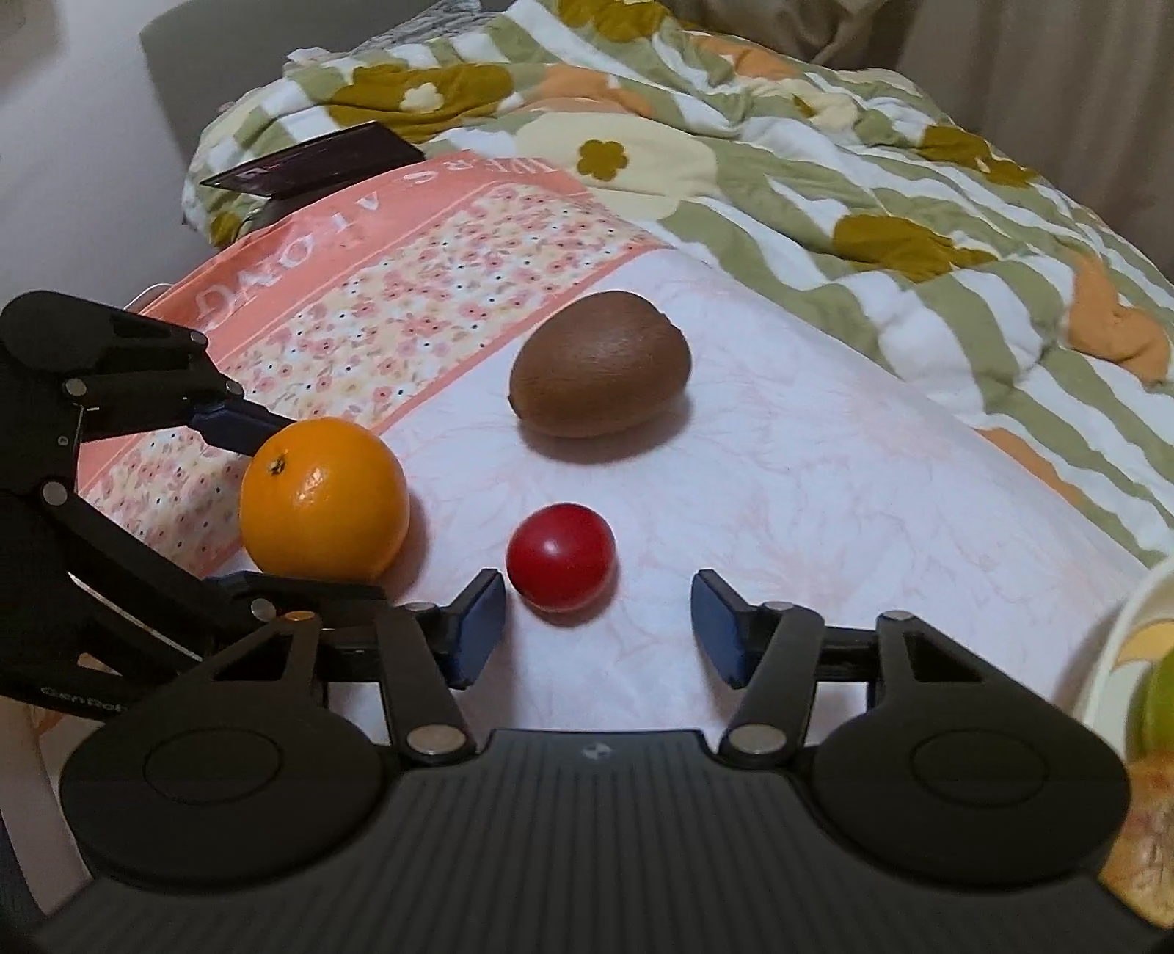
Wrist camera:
Which side edge of the frame is the orange seen at (323, 488) farthest from: right or left?

right

Suppose the orange seen at (323, 488) got nudged directly toward the red fruit seen at (560, 555). Would it move to the right or left in the image?

right

